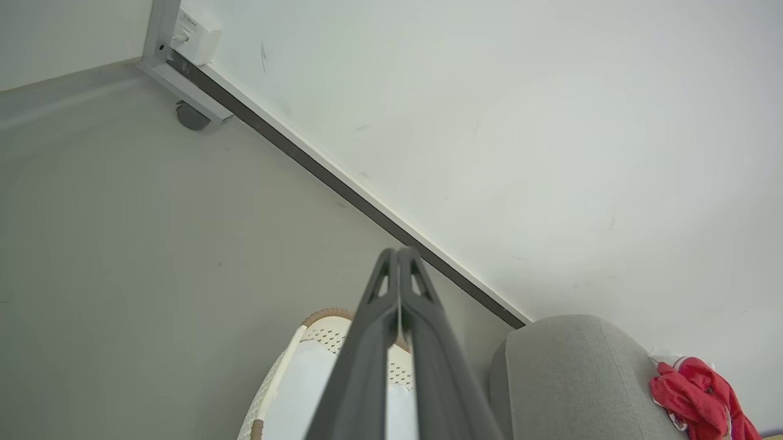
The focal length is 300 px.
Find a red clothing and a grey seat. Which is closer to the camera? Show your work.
Red clothing: pixel (692, 392), depth: about 46.4 cm
Grey seat: pixel (572, 373), depth: about 56.4 cm
Compare the depths: 46.4 < 56.4
Answer: red clothing
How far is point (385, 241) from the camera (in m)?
0.856
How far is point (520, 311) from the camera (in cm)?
97.6
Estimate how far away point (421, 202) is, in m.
0.809
